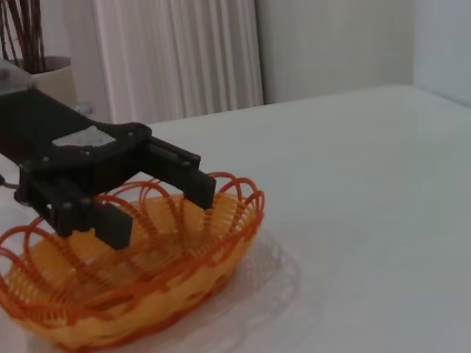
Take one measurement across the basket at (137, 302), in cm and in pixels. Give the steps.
Real size ≈ 15.6 cm
Edge pixels: (6, 310), (262, 210)
Size in the image = √((262 - 6)² + (310 - 210)²) = 275 px
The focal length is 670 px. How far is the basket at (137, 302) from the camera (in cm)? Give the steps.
Depth = focal length × real size / size in the image = 670 × 15.6 / 275 = 38.0 cm
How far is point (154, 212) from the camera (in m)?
0.468
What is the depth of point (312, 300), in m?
0.403
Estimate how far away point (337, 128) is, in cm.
72.1
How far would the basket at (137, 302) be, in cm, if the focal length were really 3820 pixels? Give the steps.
Depth = focal length × real size / size in the image = 3820 × 15.6 / 275 = 216.7 cm
